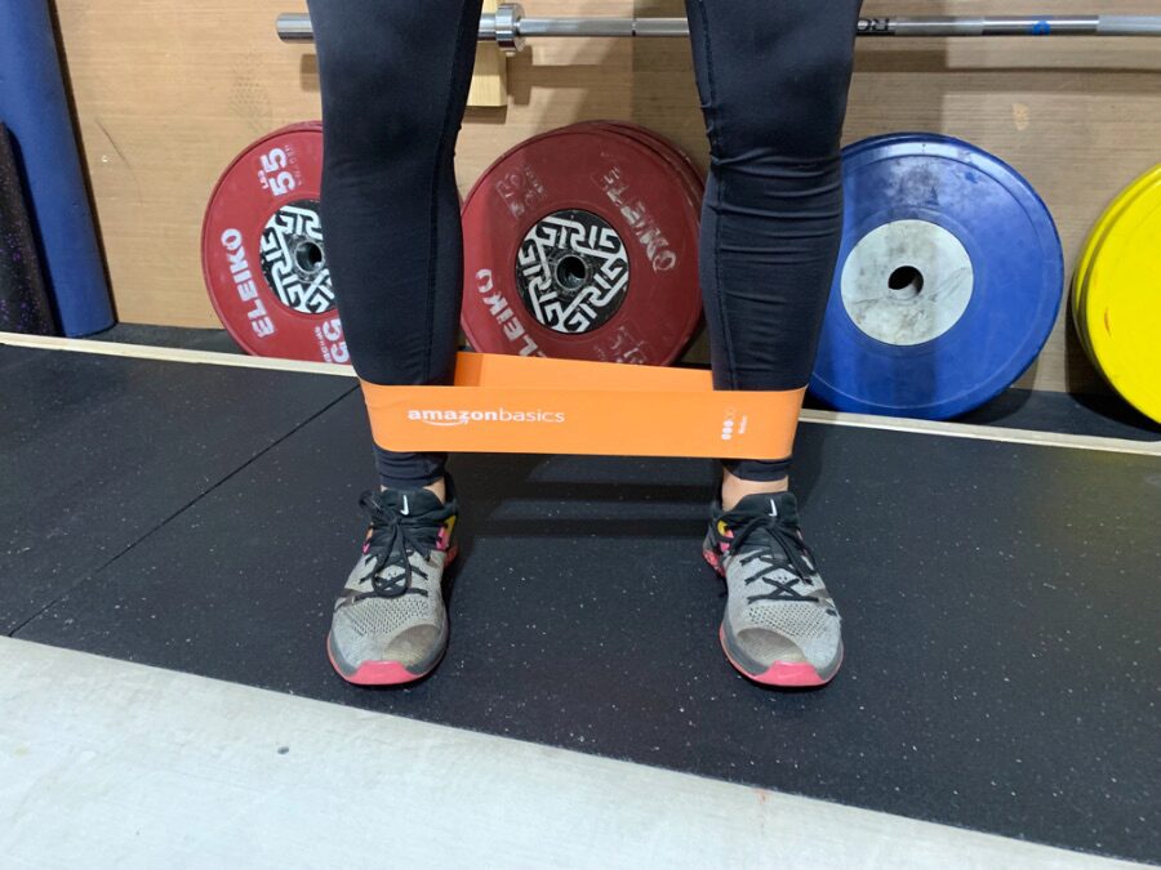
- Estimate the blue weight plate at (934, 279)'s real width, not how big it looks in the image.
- approximately 42 centimetres
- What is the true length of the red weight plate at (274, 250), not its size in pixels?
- approximately 38 centimetres
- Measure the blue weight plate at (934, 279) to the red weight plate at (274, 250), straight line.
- approximately 110 centimetres
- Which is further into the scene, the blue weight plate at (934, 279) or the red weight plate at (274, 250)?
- the red weight plate
